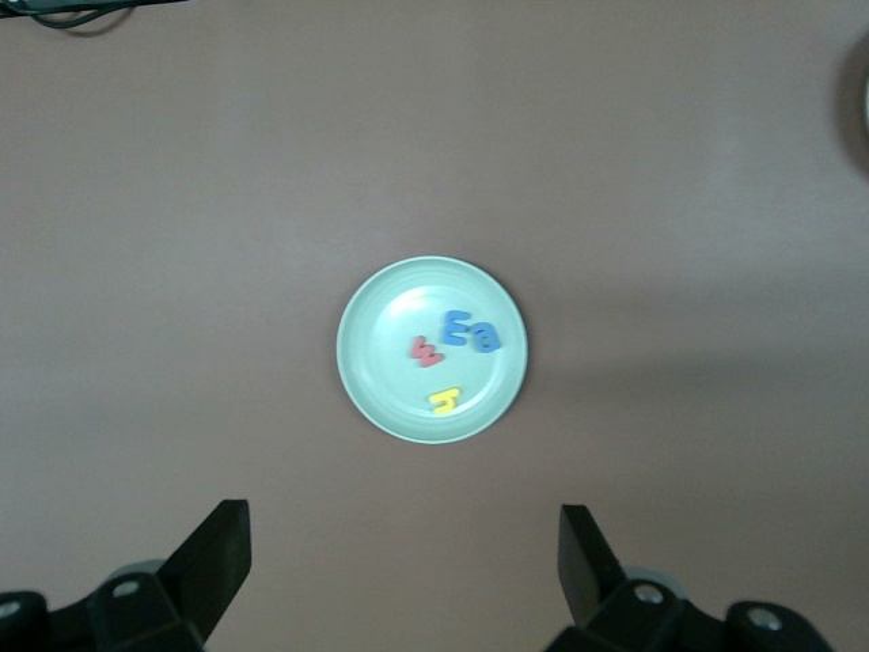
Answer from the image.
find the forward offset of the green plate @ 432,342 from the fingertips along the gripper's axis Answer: I'd say 41.5 centimetres.
